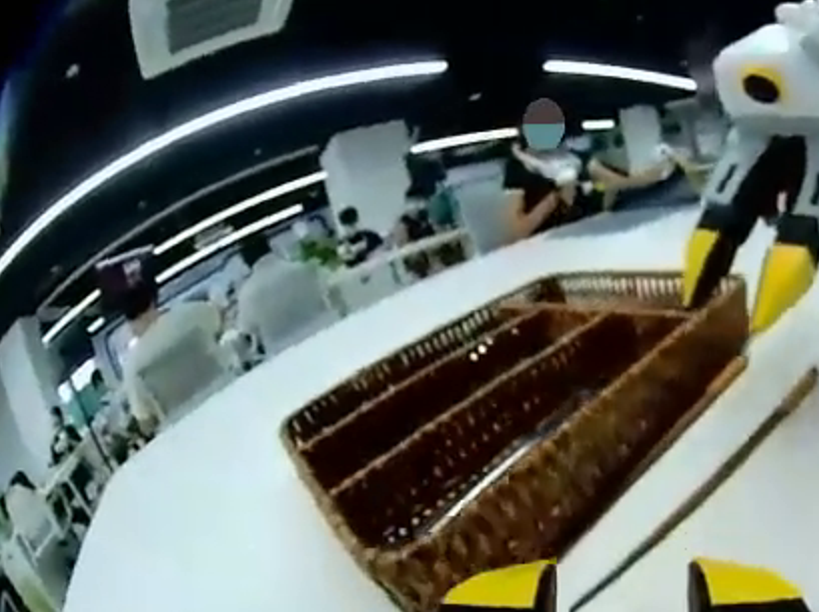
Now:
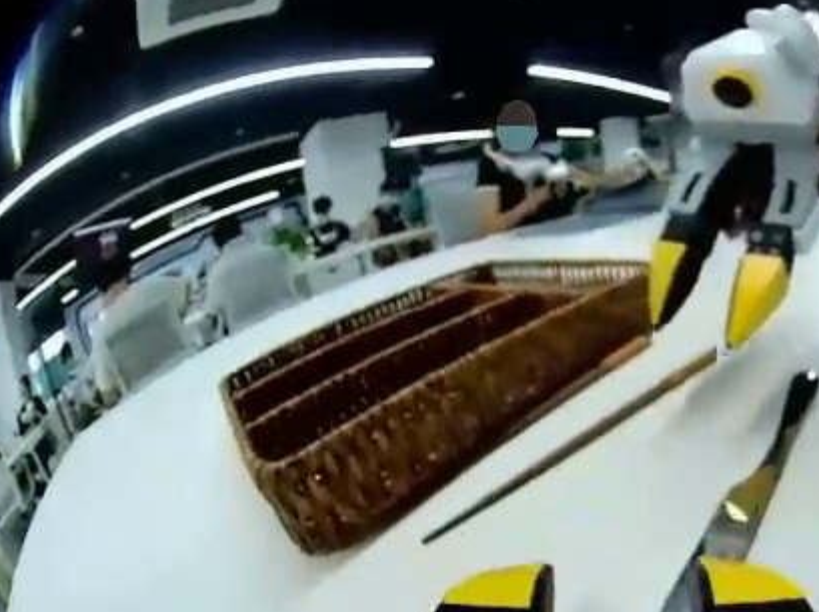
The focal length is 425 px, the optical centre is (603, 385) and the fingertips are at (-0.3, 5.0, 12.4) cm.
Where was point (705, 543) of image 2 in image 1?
out of view
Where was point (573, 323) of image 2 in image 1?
[679, 350]
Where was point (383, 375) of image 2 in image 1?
[478, 418]
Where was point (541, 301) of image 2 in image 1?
[632, 323]
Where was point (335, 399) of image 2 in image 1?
[425, 450]
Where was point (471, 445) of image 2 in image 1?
[594, 493]
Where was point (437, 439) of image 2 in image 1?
[561, 494]
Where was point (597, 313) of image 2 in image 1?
[700, 336]
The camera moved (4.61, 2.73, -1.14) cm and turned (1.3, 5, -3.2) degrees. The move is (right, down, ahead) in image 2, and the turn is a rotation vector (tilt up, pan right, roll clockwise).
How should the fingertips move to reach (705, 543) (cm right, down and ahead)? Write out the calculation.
Match in image 1: out of view, so can't triangulate
Depth ≈ 15.3 cm
Right of the camera ≈ 3.9 cm
Down from the camera ≈ 6.1 cm
Offset = (right, down, depth) - fingertips = (3.9, 6.1, 15.3) - (-0.3, 5.0, 12.4) = (4.2, 1.1, 2.9) cm
Would closing now pinch that exact spot? no
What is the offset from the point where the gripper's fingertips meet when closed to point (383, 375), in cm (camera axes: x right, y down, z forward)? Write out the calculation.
Match in image 1: (478, 418)
Lens distortion: too large to triangulate
Depth ≈ 25.6 cm
Right of the camera ≈ -14.7 cm
Down from the camera ≈ -0.7 cm
Offset = (right, down, depth) - fingertips = (-14.7, -0.7, 25.6) - (-0.3, 5.0, 12.4) = (-14.4, -5.7, 13.2) cm
Would closing now pinch that exact spot? no
